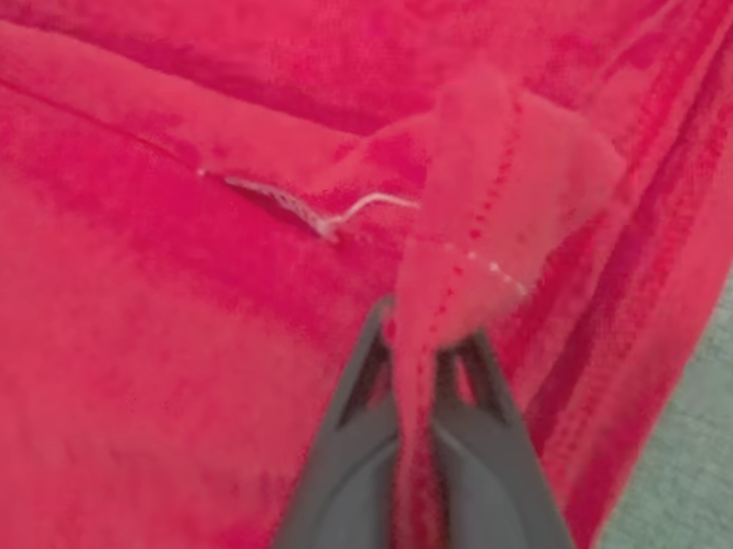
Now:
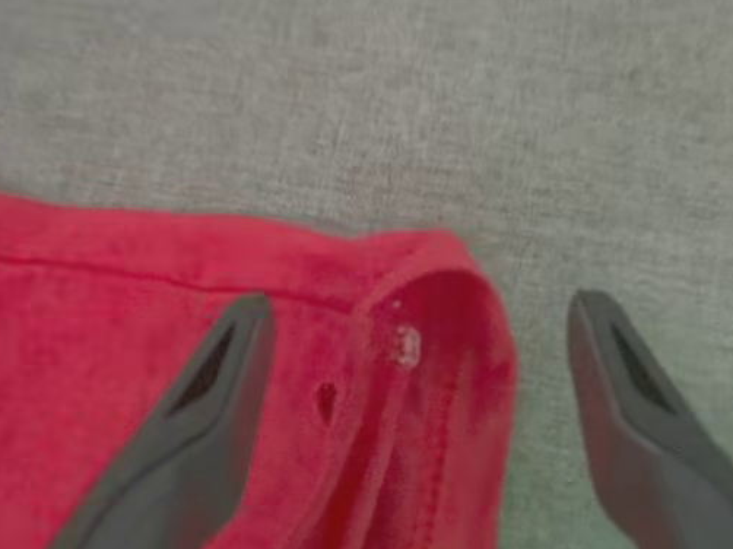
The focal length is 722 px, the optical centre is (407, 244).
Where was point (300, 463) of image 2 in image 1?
[603, 264]
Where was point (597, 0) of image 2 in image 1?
out of view
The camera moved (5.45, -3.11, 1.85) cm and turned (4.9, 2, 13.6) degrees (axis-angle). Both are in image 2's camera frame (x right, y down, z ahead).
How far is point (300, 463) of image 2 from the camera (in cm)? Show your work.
Same point in image 1: (603, 264)
Lens distortion: small
With the camera's turn undone = (603, 264) rotated by (-4.9, -2, -13.6) degrees = (583, 281)
Disparity in x = 583 - 300 = 283 px
Pixels from centre = 583 - 407 = 176 px
Depth = (focal length × move right - pixels from centre × move ahead) / disparity = (722 × 5.45 - 176 × 1.85) / 283 = (3934.9 - 325.6) / 283 = 3609.3 / 283 = 12.8 cm
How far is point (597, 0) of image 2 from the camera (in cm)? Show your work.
Same point in image 1: out of view, so can't triangulate
Depth by eye ≈ 15.9 cm
